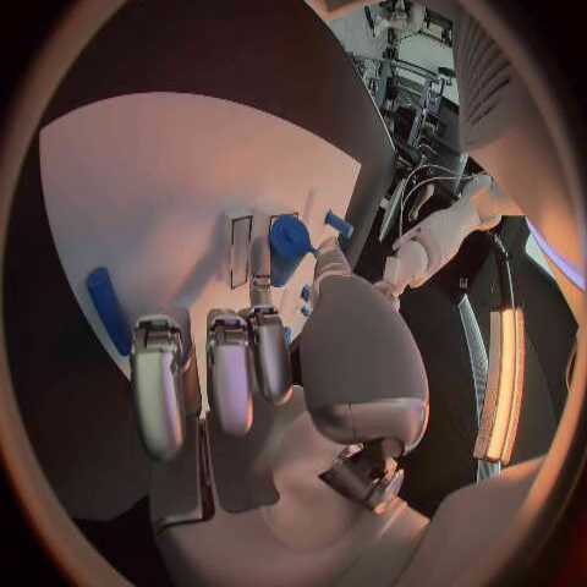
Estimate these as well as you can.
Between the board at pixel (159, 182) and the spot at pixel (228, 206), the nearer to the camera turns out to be the board at pixel (159, 182).
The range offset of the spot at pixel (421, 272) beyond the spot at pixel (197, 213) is 8.8 inches.
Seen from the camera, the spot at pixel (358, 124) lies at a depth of 7.8 inches.
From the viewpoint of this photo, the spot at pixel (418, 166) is 16.6 inches away.
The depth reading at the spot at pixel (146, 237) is 3.0 inches.
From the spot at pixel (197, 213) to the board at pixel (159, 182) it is 1.3 inches.
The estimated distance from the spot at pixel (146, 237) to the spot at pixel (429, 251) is 19.9 inches.
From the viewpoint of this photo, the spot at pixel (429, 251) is 12.7 inches away.
